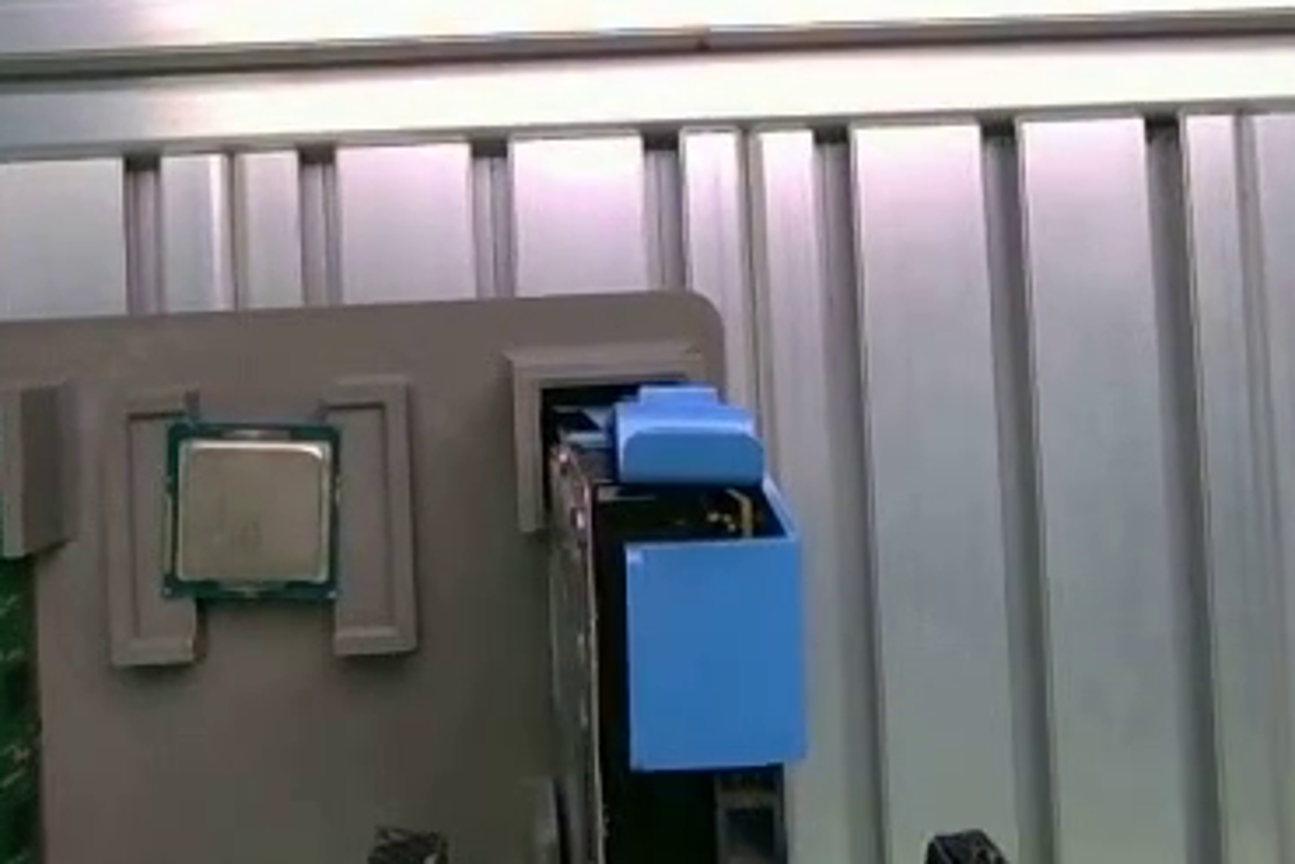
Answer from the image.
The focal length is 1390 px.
| breadth of the processor chip @ (253,487) (meters) | 0.034 |
| distance from camera to the processor chip @ (253,487) (meters) | 0.292 |
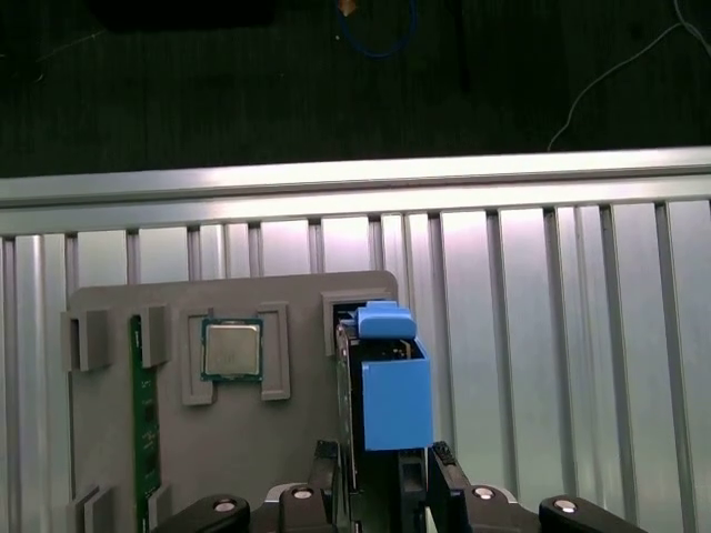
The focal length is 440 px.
| breadth of the small square chip @ (230,339) (meters) | 0.035 |
| distance from camera to the green memory stick @ (147,444) (meters) | 0.256 |
